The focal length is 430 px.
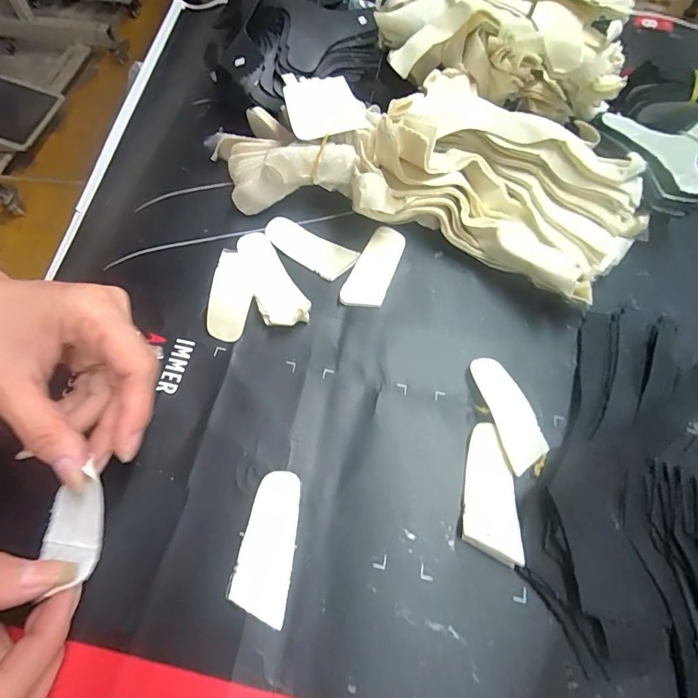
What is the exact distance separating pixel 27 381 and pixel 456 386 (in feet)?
0.754

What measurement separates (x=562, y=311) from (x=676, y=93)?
0.759 feet

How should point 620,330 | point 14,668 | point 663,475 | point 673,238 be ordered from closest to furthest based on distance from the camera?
point 14,668
point 663,475
point 620,330
point 673,238

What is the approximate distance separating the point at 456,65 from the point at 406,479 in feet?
1.059

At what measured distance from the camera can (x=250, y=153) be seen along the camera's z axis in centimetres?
31.5

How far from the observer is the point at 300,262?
1.007 feet

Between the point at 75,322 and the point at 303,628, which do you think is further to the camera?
the point at 303,628

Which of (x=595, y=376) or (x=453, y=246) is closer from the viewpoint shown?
(x=595, y=376)

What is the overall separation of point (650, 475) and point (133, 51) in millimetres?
2068

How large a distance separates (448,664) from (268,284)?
0.746 feet

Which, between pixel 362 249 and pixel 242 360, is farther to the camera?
pixel 362 249

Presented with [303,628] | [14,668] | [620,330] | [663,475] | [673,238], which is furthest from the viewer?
[673,238]

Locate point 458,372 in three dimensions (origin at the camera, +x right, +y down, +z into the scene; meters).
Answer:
(0.069, 0.013, 0.279)

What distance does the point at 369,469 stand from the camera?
253mm

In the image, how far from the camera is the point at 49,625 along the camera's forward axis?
17.7cm

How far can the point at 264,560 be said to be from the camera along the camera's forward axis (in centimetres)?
22.9

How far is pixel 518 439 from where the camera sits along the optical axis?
0.840 feet

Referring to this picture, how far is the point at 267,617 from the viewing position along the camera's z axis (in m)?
0.219

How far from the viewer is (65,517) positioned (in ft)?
0.665

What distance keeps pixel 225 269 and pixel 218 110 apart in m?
0.196

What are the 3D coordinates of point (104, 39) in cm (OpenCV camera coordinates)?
(-85.0, -107.8, 136.5)

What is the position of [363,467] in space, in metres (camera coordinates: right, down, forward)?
(0.007, 0.067, 0.253)

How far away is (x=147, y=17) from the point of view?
1.622m
